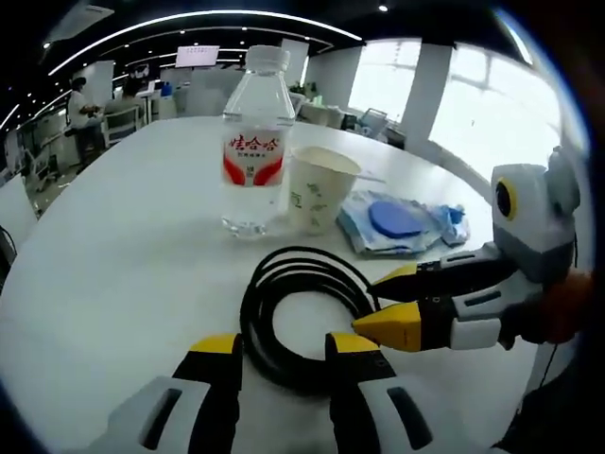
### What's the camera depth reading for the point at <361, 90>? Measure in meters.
2.861 meters

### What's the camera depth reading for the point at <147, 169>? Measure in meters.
0.289 meters

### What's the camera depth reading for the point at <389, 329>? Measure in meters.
0.105 meters

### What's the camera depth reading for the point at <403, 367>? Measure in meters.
0.124 meters

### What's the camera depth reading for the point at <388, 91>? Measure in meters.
2.357 meters

